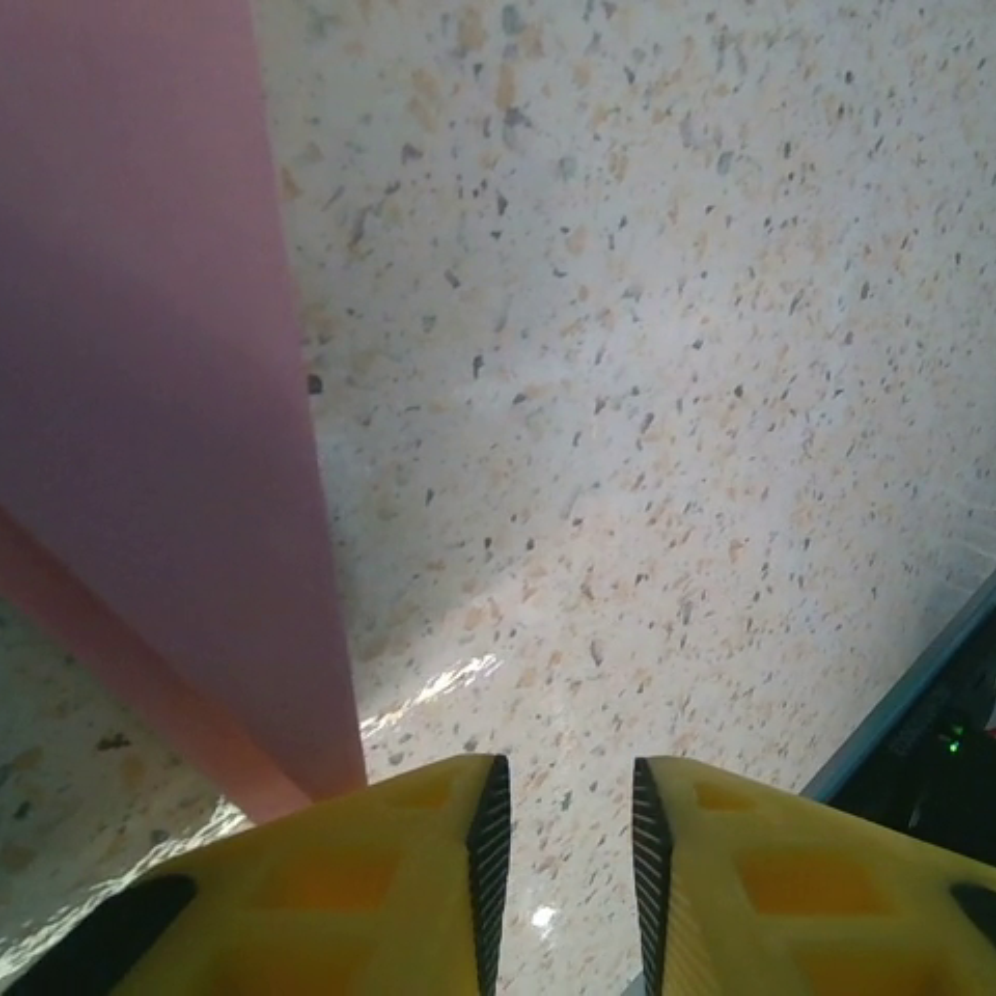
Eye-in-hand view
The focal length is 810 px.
The lateral and vertical move bringing the gripper in line with the pink paper at (100, 374) is 0.040 m left and 0.051 m up.
